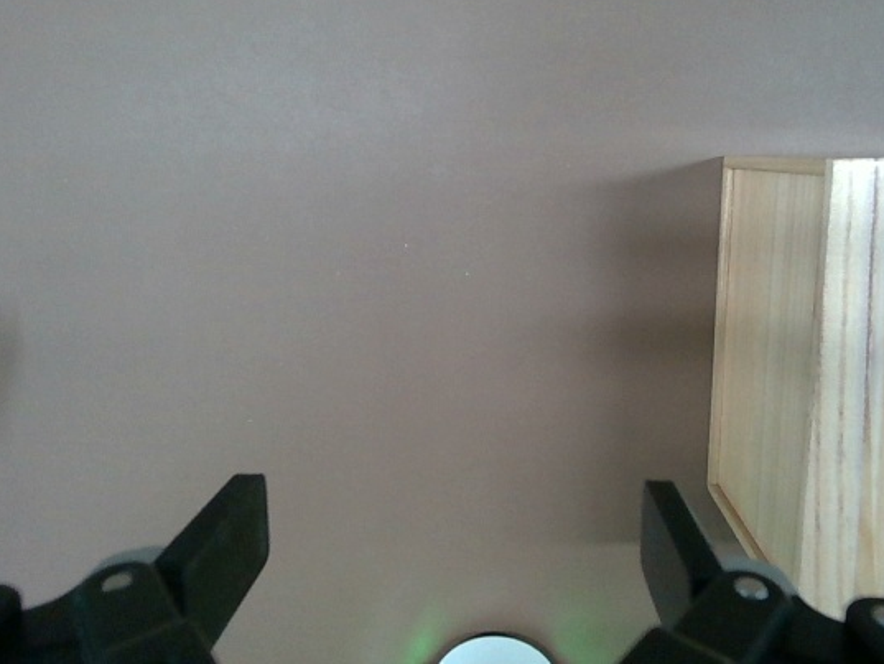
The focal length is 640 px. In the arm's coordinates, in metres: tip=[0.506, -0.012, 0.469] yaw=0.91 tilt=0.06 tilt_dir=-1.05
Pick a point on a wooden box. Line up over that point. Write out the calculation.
Wooden box: pixel (865, 417)
Where the gripper would land: (497, 267)
Gap right in the picture ≈ 0.257 m
Gap up in the picture ≈ -0.081 m
Picture right, in the arm's axes = (cos(yaw), sin(yaw)) = (cos(0.91), sin(0.91)) = (0.614, 0.790)
Picture up, in the arm's axes = (-sin(yaw), cos(yaw)) = (-0.790, 0.614)
Move = gap right × picture right + gap up × picture up = 0.257 × (0.614, 0.790) + (-0.081) × (-0.790, 0.614) = (0.222, 0.153) m
Goal = tip + move = (0.506, -0.012) + (0.222, 0.153) = (0.728, 0.141) m
Distance to move = √(0.222² + 0.153²) = 0.270 m
Lined up to begin with (within 0.02 m)? 0.270 ≥ 0.02, so no
